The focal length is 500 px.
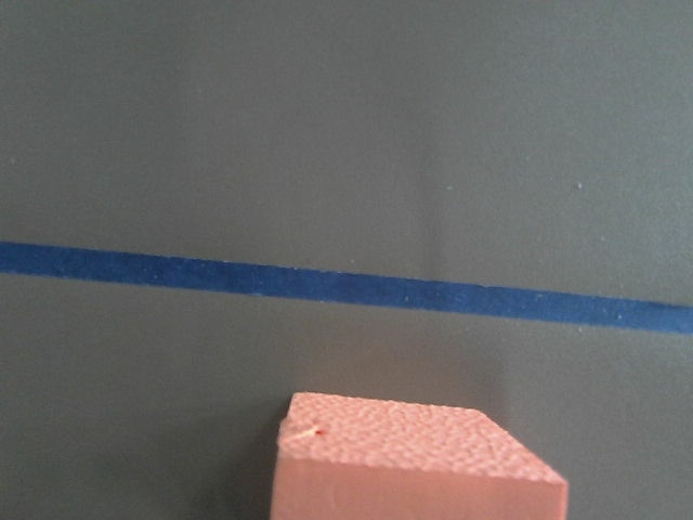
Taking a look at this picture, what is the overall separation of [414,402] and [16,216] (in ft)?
0.460

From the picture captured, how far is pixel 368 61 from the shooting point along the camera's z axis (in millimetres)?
168

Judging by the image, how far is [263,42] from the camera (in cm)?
16.7

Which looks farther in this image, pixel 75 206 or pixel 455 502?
pixel 75 206

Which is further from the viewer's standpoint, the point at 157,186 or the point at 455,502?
the point at 157,186

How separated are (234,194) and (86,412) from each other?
0.083 m

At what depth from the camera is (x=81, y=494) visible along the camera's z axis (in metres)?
0.156

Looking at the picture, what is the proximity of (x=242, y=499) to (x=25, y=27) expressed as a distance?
168 millimetres

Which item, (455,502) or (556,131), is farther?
(556,131)

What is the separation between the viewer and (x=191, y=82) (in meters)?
0.165

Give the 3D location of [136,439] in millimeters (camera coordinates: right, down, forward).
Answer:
(-66, 55, 157)

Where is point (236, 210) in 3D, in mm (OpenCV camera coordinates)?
(-36, -17, 163)

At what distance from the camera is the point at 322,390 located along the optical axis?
160 millimetres

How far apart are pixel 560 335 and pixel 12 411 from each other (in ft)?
0.576

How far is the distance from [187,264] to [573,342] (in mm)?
127

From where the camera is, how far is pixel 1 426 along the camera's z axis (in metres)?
0.156

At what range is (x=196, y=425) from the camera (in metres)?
0.158

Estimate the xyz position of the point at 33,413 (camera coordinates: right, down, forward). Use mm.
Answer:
(-98, 47, 156)

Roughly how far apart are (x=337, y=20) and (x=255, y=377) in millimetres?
121

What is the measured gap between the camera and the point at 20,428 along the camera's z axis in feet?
0.512

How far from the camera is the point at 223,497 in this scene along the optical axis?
157mm
